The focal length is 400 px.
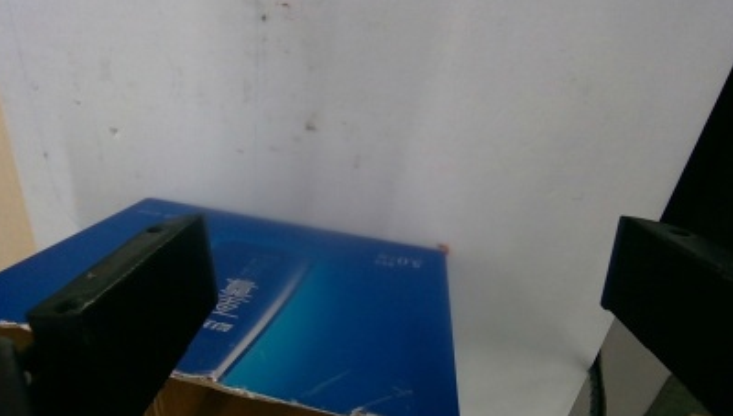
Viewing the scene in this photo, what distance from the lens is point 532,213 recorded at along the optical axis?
0.289m

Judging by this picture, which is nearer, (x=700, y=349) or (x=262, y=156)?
(x=700, y=349)

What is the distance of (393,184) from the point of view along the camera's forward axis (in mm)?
293

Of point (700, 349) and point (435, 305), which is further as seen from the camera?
point (435, 305)

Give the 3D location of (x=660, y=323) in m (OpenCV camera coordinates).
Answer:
(0.059, 0.023, 0.079)

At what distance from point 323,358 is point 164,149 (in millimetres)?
211

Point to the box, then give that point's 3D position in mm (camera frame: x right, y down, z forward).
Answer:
(328,330), at (-20, 64, 208)

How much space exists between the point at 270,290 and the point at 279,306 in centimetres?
1.6

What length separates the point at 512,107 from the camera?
0.863ft

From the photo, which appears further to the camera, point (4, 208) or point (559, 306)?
point (4, 208)

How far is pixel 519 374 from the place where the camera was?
0.346m

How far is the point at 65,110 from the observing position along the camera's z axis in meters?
0.302

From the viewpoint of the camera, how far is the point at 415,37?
25.4cm

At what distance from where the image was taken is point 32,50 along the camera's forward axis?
28.7 cm

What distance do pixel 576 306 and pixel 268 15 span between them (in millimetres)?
313

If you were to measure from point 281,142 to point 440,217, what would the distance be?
0.130 meters

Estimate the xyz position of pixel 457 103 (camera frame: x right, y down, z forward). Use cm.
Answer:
(6.1, -7.0, 26.6)

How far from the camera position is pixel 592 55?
0.809 ft
